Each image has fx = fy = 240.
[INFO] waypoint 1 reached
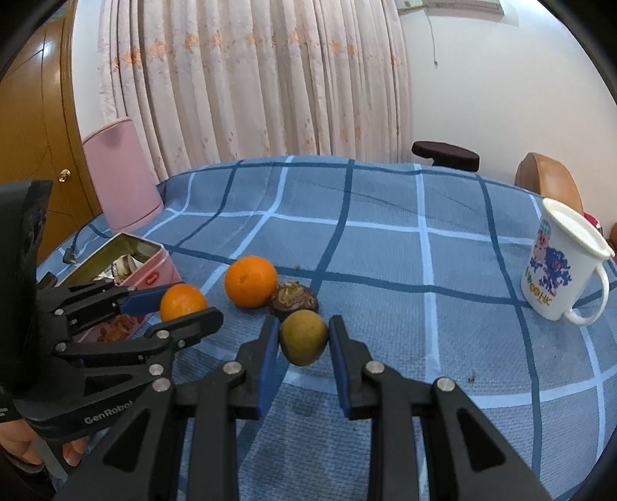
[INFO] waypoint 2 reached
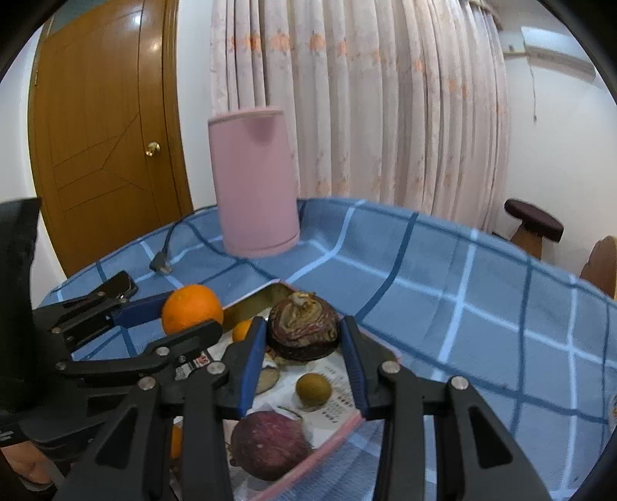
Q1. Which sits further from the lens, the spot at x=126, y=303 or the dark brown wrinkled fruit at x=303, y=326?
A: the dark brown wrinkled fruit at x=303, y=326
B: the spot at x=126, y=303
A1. B: the spot at x=126, y=303

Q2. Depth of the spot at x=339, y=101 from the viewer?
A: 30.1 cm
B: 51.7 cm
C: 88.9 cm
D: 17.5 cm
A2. C: 88.9 cm

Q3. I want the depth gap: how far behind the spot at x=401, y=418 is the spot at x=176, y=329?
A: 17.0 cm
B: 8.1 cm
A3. B: 8.1 cm

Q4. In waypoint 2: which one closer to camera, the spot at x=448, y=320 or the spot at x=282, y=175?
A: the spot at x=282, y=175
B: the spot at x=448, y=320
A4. B: the spot at x=448, y=320

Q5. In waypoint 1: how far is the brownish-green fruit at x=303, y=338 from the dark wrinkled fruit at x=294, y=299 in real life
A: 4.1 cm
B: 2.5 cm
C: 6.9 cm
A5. C: 6.9 cm

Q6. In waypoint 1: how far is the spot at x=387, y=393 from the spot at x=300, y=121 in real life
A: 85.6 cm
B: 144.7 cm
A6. B: 144.7 cm

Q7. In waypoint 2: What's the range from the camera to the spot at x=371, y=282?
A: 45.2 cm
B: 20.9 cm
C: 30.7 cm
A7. C: 30.7 cm

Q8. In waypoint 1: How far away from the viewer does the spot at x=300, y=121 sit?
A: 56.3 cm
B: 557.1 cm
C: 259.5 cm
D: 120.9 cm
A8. D: 120.9 cm

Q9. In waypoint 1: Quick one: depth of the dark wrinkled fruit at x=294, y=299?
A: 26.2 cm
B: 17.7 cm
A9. B: 17.7 cm

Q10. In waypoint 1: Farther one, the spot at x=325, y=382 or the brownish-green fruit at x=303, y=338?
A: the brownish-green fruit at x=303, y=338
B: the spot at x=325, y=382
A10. B: the spot at x=325, y=382

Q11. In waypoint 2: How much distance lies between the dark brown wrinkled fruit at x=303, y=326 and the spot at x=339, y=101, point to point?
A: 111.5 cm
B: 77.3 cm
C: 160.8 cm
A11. A: 111.5 cm

